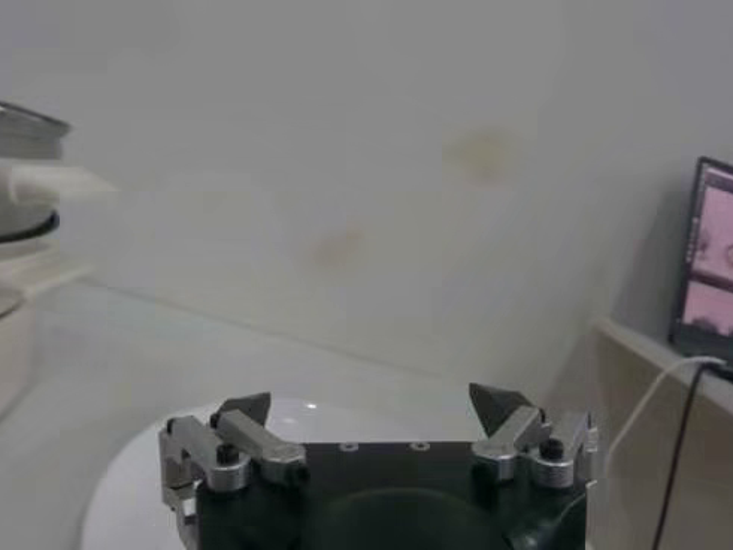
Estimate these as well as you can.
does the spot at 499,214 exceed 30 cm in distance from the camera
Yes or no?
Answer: yes
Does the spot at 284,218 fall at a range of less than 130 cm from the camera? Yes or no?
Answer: yes
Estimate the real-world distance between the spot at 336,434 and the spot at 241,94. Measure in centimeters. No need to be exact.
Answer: approx 45 cm
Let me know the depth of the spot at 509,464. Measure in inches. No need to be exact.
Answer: Its depth is about 6 in.
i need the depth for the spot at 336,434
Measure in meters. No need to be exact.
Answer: 0.45 m.
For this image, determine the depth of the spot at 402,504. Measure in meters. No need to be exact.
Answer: Its depth is about 0.13 m.
